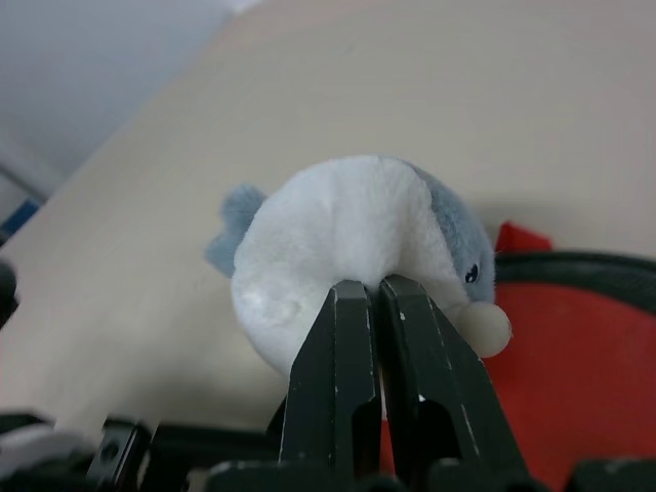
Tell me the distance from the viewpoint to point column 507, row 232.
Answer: 17.4 centimeters.
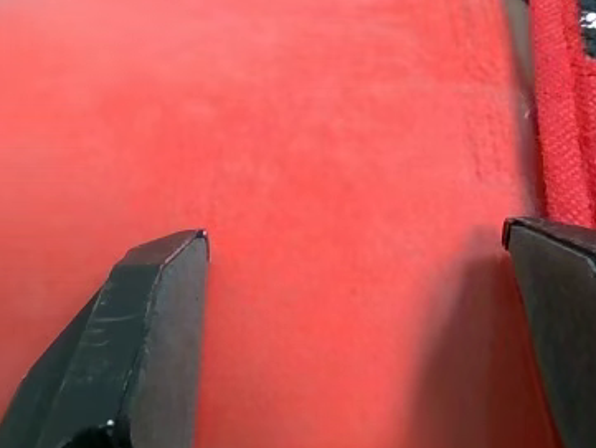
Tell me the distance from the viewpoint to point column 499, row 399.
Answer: 10.1 centimeters.
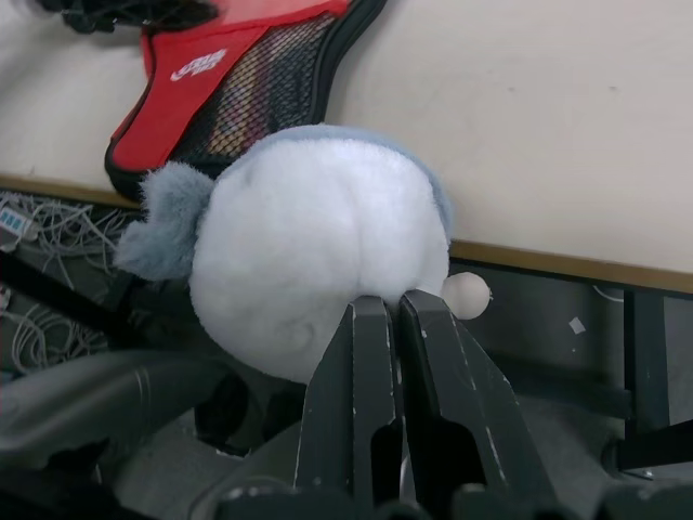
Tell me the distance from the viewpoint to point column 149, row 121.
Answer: 23.7 centimeters.
